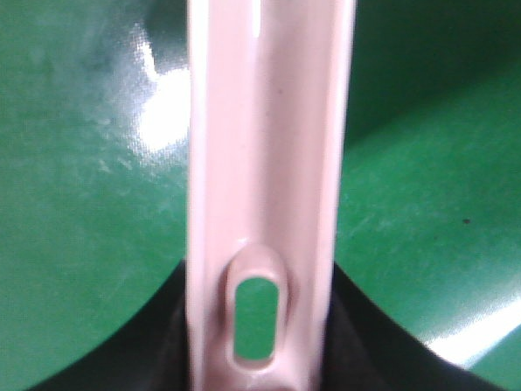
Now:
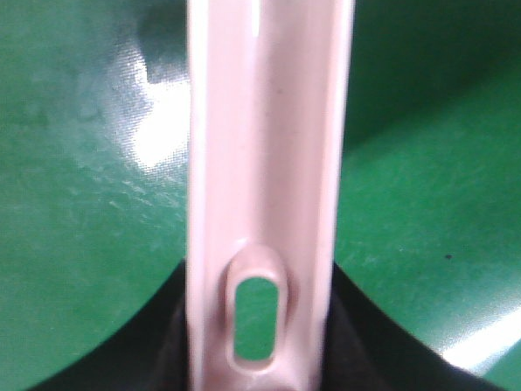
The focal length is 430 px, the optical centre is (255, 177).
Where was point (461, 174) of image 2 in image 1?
[483, 133]
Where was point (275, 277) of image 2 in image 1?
moved
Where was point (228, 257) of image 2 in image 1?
moved
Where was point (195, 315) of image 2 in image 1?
moved
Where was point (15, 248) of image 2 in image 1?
[18, 208]
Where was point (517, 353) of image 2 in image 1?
out of view
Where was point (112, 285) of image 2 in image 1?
[118, 248]
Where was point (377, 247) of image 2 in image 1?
[392, 212]
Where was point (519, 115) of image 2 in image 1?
out of view
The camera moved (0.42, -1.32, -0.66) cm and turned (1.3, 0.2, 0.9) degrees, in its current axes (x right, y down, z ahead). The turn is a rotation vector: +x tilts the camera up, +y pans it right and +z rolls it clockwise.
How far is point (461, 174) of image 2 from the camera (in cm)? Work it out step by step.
In image 1: (483, 133)
Lens distortion: small
Without the rotation = (483, 133) rotated by (-1.3, -0.2, -0.9) degrees = (480, 139)
Disparity in y = 139 − 174 = -35 px
Pixels from centre = 139 − 177 = -38 px
Depth = (focal length × move down − pixels from centre × move ahead) ÷ disparity = (430 × (-1.32) − (-38) × (-0.66)) ÷ (-35) = (-567.6 − 25.08) ÷ (-35) = -592.68 ÷ (-35) = 16.9 cm
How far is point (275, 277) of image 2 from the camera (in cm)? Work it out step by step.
In image 1: it moved, so can't triangulate
Depth by eye ≈ 10.4 cm
